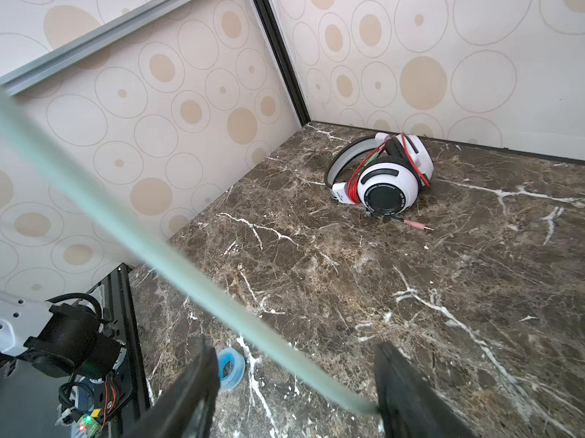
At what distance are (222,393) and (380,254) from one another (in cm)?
30.8

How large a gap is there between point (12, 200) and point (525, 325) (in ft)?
3.058

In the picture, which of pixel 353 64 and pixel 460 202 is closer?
pixel 460 202

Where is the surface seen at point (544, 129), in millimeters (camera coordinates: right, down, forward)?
(428, -143, 405)

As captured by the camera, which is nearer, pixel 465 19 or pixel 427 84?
pixel 465 19

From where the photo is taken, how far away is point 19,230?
57.6cm

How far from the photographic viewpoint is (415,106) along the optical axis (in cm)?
55.7

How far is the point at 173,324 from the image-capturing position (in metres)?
0.489

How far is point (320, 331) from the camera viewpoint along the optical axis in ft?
1.182

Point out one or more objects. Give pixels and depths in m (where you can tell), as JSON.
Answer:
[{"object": "red cord", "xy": [353, 185]}, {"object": "white-and-black headphones", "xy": [384, 181], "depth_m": 0.385}, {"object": "pink plug", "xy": [416, 225], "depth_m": 0.402}]

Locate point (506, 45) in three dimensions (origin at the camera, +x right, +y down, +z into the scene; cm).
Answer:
(33.9, -25.7, 37.7)

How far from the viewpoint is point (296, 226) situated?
52.9 centimetres

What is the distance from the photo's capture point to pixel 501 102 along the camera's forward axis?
42.9cm

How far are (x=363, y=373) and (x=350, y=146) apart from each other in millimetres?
432

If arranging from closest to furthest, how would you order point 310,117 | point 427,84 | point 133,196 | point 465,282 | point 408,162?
point 465,282 → point 408,162 → point 427,84 → point 133,196 → point 310,117

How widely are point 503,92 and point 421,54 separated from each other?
6.36 inches

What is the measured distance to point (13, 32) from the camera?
1.556 ft

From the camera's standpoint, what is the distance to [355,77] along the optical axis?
0.633 meters
